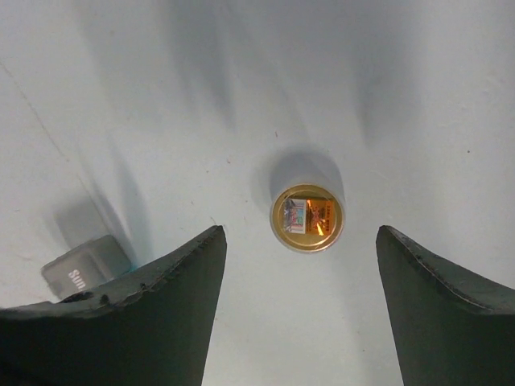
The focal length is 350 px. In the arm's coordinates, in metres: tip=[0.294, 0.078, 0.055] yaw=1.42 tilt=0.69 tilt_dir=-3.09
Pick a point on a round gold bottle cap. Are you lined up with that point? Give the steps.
Round gold bottle cap: pixel (307, 215)
Going straight down, the gripper lands at: (309, 217)
Offset right in the picture ≈ 0.000 m
Offset up in the picture ≈ 0.001 m
Picture right, in the arm's axes = (cos(yaw), sin(yaw)) = (cos(1.42), sin(1.42)) = (0.150, 0.989)
Picture up, in the arm's axes = (-sin(yaw), cos(yaw)) = (-0.989, 0.150)
Move = offset right × picture right + offset up × picture up = 0.000 × (0.150, 0.989) + 0.001 × (-0.989, 0.150) = (-0.001, 0.000) m
Goal = tip + move = (0.294, 0.078) + (-0.001, 0.000) = (0.293, 0.078) m
Length of the move = √((-0.001)² + 0.000²) = 0.001 m
Lined up (within 0.02 m)? 0.001 < 0.02, so yes
